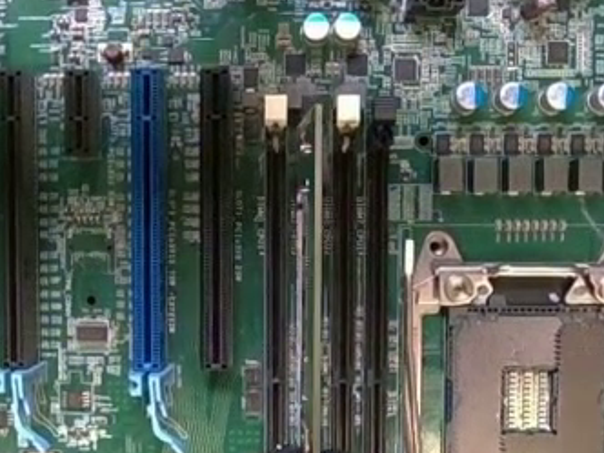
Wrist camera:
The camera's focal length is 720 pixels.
Estimate the distance between the camera and the spot at [517, 161]. [m]

Approximately 0.218m

Is the gap between the camera and the spot at [155, 426] smaller than 0.09m?

No

The spot at [66, 319] is how far from the spot at [119, 195], in m?

Approximately 0.042m

